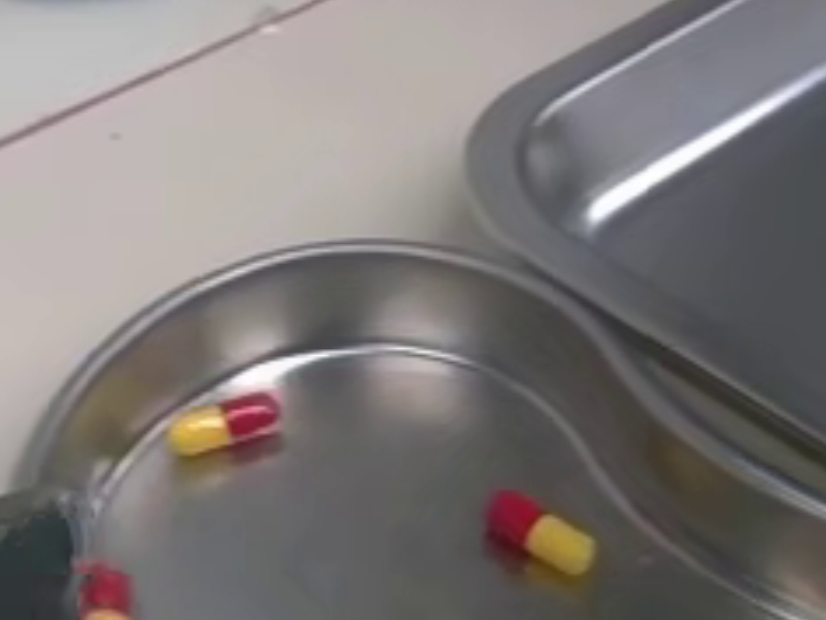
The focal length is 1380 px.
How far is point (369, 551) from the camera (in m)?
0.235
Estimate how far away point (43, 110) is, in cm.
32.7
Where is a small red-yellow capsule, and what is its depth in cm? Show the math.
Position in the image: (519, 520)
Opposite edges: (492, 509), (592, 559)
Size in the image = sqrt((592 - 492)^2 + (559 - 509)^2) = 112 px
True size: about 1.9 cm
Depth = focal length * true size / size in the image = 1380 * 1.9 / 112 = 23.4 cm
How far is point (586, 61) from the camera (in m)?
0.307
